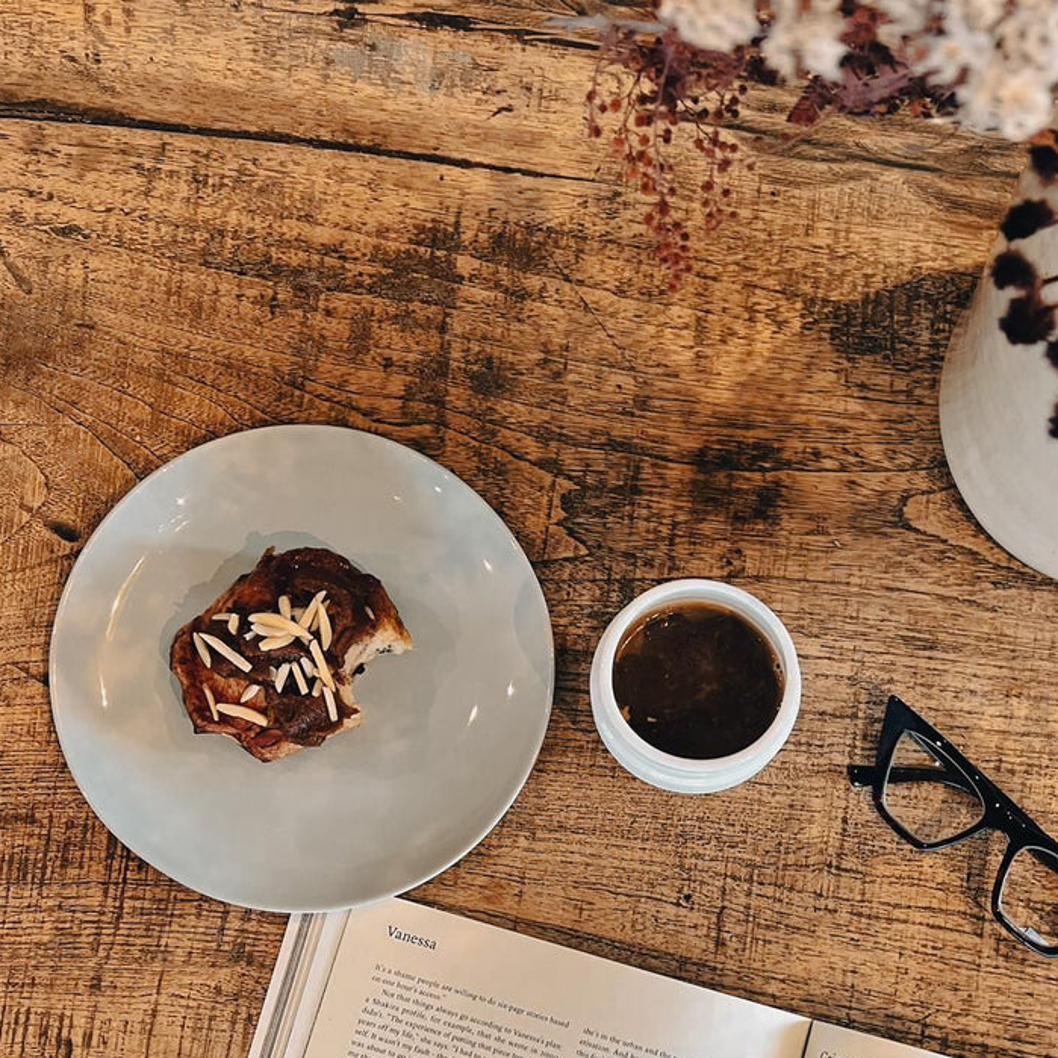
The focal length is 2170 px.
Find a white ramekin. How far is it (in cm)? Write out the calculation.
Pixel: (693, 766)
Opposite edges: (662, 790), (727, 585)
Size in the image = sqrt((727 - 662)^2 + (790 - 585)^2) = 215 px
Real size ≈ 8.7 cm
Depth = focal length * real size / size in the image = 2170 * 8.7 / 215 = 87.8 cm
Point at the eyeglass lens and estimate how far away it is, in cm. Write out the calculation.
Pixel: (928, 795)
Opposite edges: (895, 743), (960, 834)
Size in the image = sqrt((960 - 895)^2 + (834 - 743)^2) = 112 px
Real size ≈ 4.8 cm
Depth = focal length * real size / size in the image = 2170 * 4.8 / 112 = 93.0 cm
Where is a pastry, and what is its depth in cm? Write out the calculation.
Pixel: (285, 651)
Opposite edges: (192, 721), (379, 580)
Size in the image = sqrt((379 - 192)^2 + (721 - 580)^2) = 234 px
Real size ≈ 9.4 cm
Depth = focal length * real size / size in the image = 2170 * 9.4 / 234 = 87.2 cm
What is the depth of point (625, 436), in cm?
92.4
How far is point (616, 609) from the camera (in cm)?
92.3
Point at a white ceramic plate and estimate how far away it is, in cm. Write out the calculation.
Pixel: (406, 701)
Opposite edges: (50, 671), (550, 677)
Size in the image = sqrt((550 - 50)^2 + (677 - 671)^2) = 500 px
Real size ≈ 20.7 cm
Depth = focal length * real size / size in the image = 2170 * 20.7 / 500 = 89.8 cm
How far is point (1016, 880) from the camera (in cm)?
92.7
